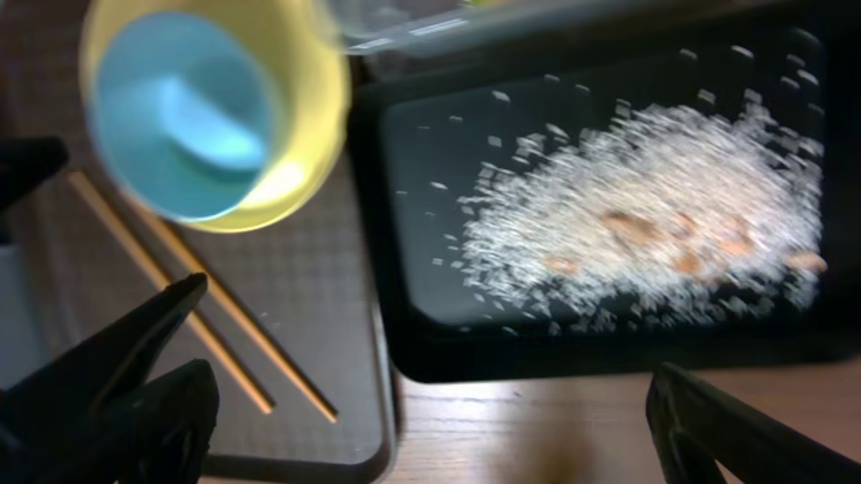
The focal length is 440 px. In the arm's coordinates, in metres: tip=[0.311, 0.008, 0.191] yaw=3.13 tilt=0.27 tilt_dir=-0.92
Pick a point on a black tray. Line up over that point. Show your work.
Black tray: pixel (452, 347)
Going straight down, the gripper lands at: (479, 229)
Error right in the picture ~ -0.017 m
Error up in the picture ~ -0.085 m
Picture right, in the arm's axes = (cos(yaw), sin(yaw)) = (cos(3.13), sin(3.13)) = (-1.000, 0.012)
Picture up, in the arm's axes = (-sin(yaw), cos(yaw)) = (-0.012, -1.000)
Move = error right * picture right + error up * picture up = -0.017 * (-1.000, 0.012) + (-0.085) * (-0.012, -1.000) = (0.018, 0.085) m
Goal = tip + move = (0.311, 0.008) + (0.018, 0.085) = (0.329, 0.093) m
Distance to move = sqrt(0.018**2 + 0.085**2) = 0.087 m
Lined up before moving (within 0.02 m)? 0.087 >= 0.02, so no
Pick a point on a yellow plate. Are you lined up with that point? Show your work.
Yellow plate: pixel (271, 24)
Going straight down, the gripper lands at: (479, 229)
Error right in the picture ~ -0.136 m
Error up in the picture ~ 0.129 m
Picture right, in the arm's axes = (cos(yaw), sin(yaw)) = (cos(3.13), sin(3.13)) = (-1.000, 0.012)
Picture up, in the arm's axes = (-sin(yaw), cos(yaw)) = (-0.012, -1.000)
Move = error right * picture right + error up * picture up = -0.136 * (-1.000, 0.012) + 0.129 * (-0.012, -1.000) = (0.134, -0.131) m
Goal = tip + move = (0.311, 0.008) + (0.134, -0.131) = (0.445, -0.123) m
Distance to move = sqrt(0.134**2 + (-0.131)**2) = 0.187 m
Lined up (within 0.02 m)? 0.187 >= 0.02, so no
